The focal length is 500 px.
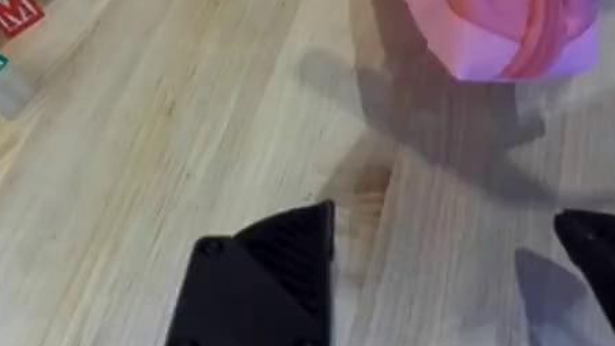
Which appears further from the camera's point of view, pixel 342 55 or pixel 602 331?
pixel 342 55

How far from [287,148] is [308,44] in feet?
0.258

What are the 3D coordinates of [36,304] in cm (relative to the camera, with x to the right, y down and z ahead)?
(-14.7, 7.1, 27.8)

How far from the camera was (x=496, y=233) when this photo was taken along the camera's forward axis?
0.261m

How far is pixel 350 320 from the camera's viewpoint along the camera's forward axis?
0.826 feet

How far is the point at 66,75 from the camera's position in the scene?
1.137ft

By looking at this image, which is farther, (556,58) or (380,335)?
(380,335)

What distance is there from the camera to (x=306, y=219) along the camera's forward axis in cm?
16.3

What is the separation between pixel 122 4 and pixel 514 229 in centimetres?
30.6

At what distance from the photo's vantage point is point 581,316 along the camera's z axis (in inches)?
9.36

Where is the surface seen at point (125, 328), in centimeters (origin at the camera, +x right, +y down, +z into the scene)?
(-9.5, 8.2, 26.6)

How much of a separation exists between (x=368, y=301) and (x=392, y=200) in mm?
58

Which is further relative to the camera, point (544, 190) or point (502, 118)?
point (502, 118)

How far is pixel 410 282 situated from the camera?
0.840ft

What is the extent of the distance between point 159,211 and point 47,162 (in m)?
0.084

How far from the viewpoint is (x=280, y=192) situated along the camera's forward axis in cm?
28.9

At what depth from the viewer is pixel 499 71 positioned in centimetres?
21.1

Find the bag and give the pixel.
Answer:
(518, 10)
